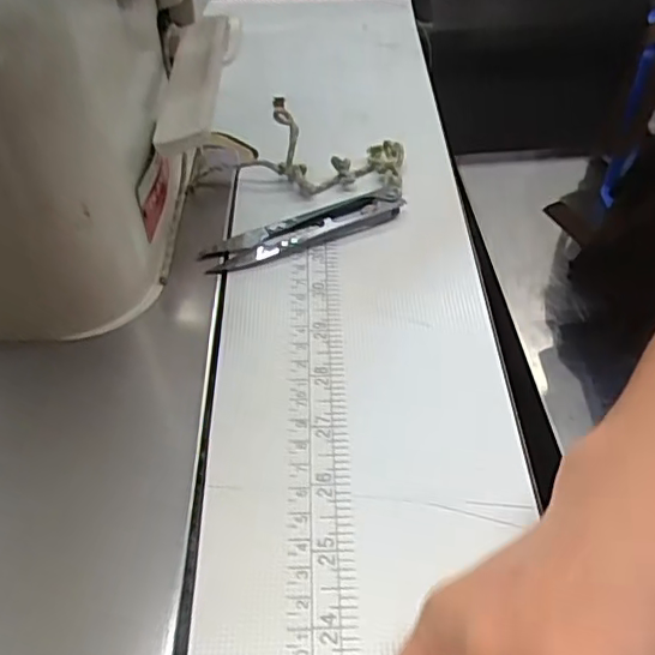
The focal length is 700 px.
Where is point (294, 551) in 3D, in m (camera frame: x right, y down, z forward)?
(-0.011, 0.076, 0.237)

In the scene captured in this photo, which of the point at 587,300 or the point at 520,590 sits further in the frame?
the point at 587,300

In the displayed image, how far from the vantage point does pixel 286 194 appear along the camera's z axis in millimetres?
376

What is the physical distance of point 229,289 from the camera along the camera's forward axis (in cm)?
32.5

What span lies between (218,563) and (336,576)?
0.131ft

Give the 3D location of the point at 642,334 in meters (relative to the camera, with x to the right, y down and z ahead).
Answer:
(0.284, 0.006, 0.627)

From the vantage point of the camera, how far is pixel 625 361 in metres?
0.622

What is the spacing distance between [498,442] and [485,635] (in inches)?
4.99

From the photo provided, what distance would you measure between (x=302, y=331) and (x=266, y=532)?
9.4 cm

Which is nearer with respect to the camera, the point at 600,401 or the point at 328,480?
the point at 328,480

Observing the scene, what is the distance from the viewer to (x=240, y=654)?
0.214 m

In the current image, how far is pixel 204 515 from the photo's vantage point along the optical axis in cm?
24.7

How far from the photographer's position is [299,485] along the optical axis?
0.254 meters

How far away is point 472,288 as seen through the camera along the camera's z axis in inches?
12.47

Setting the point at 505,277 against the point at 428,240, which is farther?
the point at 505,277

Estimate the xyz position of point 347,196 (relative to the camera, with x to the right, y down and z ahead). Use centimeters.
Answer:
(1.0, -6.8, 36.3)

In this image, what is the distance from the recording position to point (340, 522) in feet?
0.800

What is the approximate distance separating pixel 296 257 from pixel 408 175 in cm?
8.5

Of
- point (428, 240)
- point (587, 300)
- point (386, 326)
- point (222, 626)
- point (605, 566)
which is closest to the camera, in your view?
point (605, 566)

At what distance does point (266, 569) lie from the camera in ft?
0.764

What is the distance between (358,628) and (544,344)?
471 mm

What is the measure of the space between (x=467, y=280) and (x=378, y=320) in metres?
0.047

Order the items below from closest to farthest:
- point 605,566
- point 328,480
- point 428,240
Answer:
point 605,566, point 328,480, point 428,240
